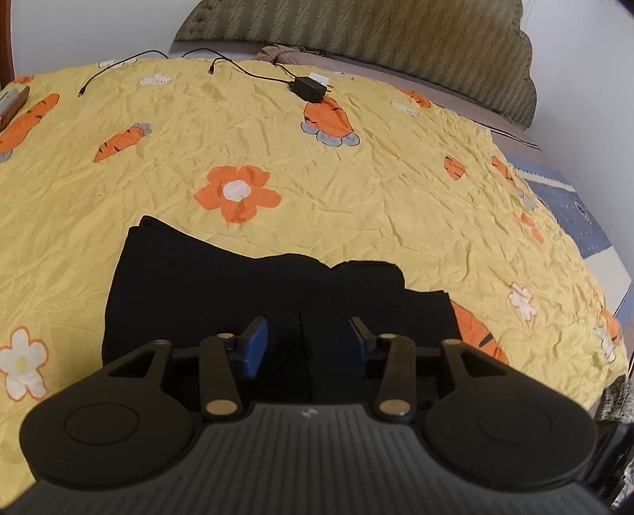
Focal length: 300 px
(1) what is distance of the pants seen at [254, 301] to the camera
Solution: ~22.7 cm
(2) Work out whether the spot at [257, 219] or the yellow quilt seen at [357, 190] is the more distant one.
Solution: the yellow quilt seen at [357, 190]
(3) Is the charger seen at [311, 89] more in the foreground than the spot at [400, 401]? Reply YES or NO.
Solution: NO
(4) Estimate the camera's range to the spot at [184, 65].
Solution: ~53.2 cm
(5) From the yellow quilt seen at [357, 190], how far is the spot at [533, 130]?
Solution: ~202.3 cm
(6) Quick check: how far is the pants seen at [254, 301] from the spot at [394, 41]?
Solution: ~129.0 cm
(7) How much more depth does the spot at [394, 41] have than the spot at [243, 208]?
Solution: ~67.8 cm
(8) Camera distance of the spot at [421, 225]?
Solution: ~37.9 cm
